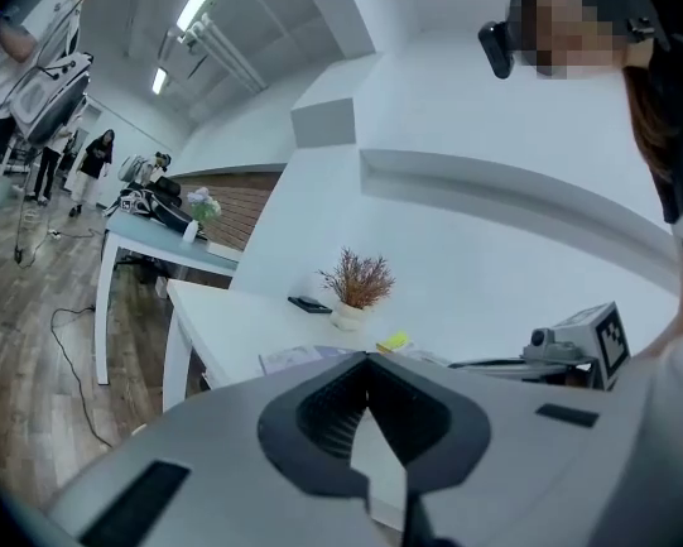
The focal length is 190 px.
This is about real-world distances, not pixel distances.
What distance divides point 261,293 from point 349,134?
791 millimetres

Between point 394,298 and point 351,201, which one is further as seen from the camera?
point 351,201

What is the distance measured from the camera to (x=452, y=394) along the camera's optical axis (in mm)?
61

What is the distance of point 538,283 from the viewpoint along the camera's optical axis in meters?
0.465

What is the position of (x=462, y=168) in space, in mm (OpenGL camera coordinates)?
(456, 399, -573)

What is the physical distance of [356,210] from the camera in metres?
0.874

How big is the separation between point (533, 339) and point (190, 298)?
1.839ft

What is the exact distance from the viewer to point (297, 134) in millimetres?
868

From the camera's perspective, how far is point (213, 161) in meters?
1.755

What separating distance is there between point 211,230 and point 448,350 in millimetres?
2001

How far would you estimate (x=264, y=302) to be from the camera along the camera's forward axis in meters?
0.565

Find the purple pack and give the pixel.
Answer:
[302,359]

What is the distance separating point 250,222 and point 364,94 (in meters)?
1.087

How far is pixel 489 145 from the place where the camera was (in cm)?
47.3

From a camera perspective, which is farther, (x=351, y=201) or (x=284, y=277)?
(x=351, y=201)

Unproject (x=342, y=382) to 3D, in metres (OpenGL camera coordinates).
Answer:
(0.000, -0.052, -0.086)

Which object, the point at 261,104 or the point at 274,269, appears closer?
the point at 274,269

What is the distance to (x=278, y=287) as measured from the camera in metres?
0.758
